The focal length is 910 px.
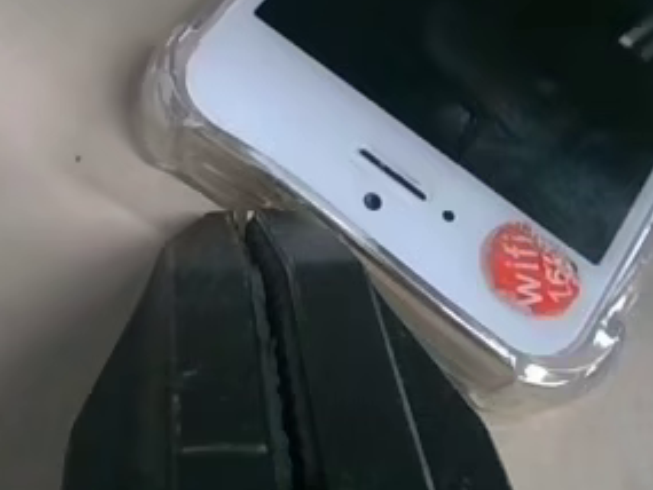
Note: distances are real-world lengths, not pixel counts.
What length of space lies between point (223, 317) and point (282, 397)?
0.035ft

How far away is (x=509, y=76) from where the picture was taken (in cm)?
11.9

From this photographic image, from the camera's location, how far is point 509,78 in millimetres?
119

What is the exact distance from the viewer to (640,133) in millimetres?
123

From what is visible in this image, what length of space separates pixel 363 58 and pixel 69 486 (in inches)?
2.70

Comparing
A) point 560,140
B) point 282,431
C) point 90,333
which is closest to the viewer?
point 282,431

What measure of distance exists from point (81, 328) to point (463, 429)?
0.141 feet

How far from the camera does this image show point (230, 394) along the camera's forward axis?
66 mm

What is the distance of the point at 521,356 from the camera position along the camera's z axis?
0.351ft

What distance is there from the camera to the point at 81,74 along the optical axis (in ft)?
0.341

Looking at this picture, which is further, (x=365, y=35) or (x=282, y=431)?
(x=365, y=35)

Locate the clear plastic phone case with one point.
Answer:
(166, 108)

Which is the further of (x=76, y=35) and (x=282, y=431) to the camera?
(x=76, y=35)

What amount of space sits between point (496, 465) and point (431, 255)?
4.2cm

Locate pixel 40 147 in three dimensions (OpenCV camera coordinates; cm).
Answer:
(-3.2, -1.1, 9.9)

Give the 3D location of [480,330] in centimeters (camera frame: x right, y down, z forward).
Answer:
(1.7, 1.0, 10.6)

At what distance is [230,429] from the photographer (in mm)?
63

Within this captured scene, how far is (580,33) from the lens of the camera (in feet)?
0.413
